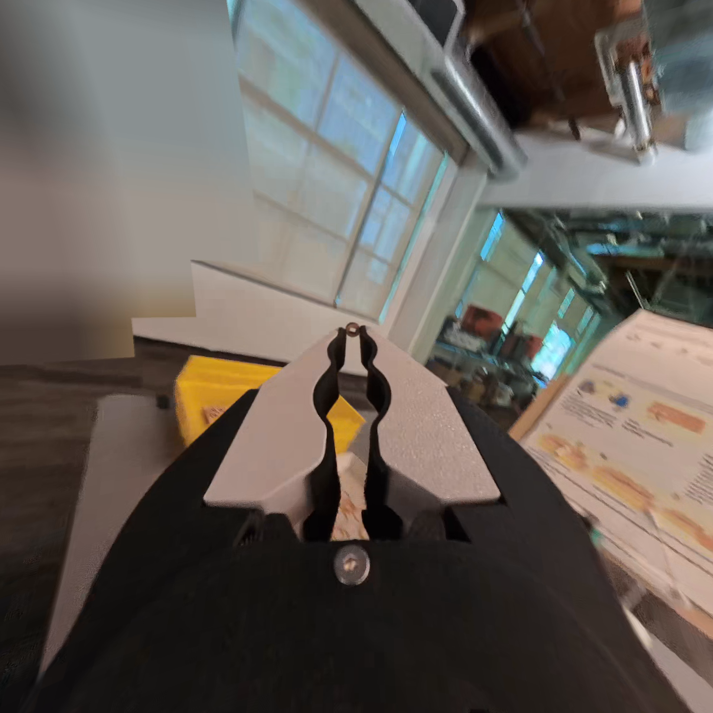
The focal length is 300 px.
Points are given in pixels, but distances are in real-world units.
The Euclidean distance from the point at 339,265 to the point at 416,36 measures 1.81 m.
In this image, the depth of the point at 529,494 is roughly 0.06 m.
In the real scene, the point at 529,494 and the point at 428,173 are separated by 4.07 m, point to point.
The photo places the point at 416,36 at a depth of 1.94 m.
Looking through the camera, the point at 428,173 is about 3.44 m away.
Behind the point at 371,372, at a greater camera distance, sits the point at 448,53, by 1.96 m.
